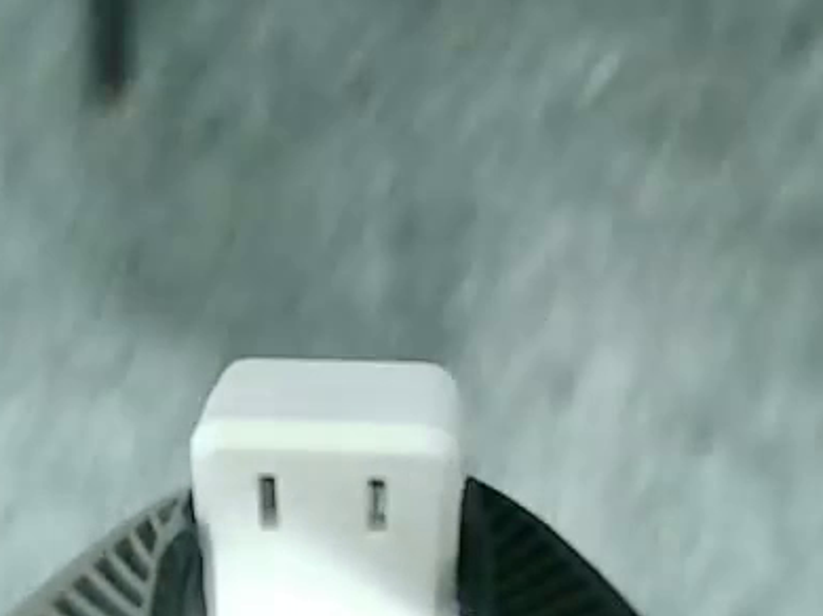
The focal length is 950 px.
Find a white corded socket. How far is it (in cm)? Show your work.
Position in the image: (326, 460)
Edge pixels: (205, 569), (454, 569)
Apparent span = 454 - 205 = 249 px
Physical span ≈ 3.0 cm
Distance from the camera = focal length · physical span / apparent span = 950 · 3.0 / 249 = 11.4 cm
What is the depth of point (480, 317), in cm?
14.4
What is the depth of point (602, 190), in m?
0.135
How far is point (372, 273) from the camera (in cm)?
14.3
